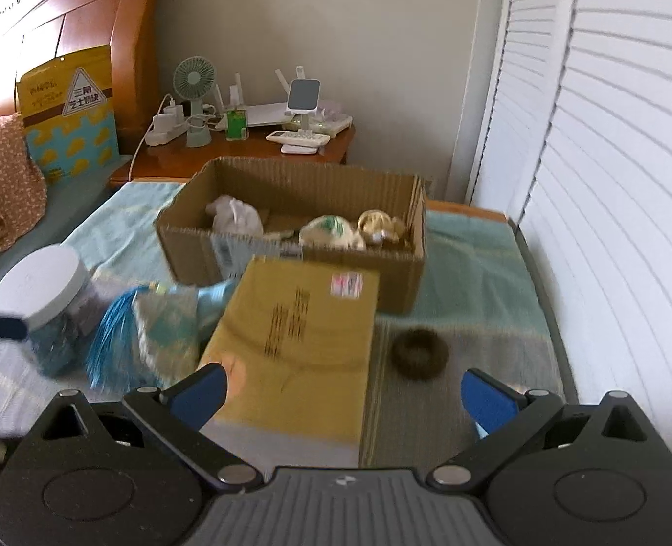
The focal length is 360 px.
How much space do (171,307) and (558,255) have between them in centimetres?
35.7

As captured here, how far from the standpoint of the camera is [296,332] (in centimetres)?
20.8

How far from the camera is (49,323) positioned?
0.215m

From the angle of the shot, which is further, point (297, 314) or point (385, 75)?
point (385, 75)

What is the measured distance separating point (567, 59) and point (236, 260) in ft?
1.358

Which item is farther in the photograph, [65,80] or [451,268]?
[65,80]

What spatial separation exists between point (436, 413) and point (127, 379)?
0.701 ft

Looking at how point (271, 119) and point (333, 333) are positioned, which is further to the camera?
point (271, 119)

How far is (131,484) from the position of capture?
0.049m

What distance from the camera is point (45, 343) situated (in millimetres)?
218

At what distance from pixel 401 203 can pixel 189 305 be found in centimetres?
24.0

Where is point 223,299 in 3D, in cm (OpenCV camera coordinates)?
(-7.7, 1.7, 24.1)

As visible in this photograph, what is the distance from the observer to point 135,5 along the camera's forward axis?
634mm

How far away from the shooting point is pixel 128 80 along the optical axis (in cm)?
71.0

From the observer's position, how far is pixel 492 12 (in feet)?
2.135

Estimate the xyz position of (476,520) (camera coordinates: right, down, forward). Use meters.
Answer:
(0.021, 0.038, 0.044)

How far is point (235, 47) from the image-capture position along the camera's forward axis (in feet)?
2.714

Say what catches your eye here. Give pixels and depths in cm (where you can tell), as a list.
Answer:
- headboard [128,23]: 64.8 cm
- yellow bag [67,111]: 62.6 cm
- green fan [193,78]: 69.1 cm
- white router [273,113]: 83.3 cm
- wooden nightstand [260,150]
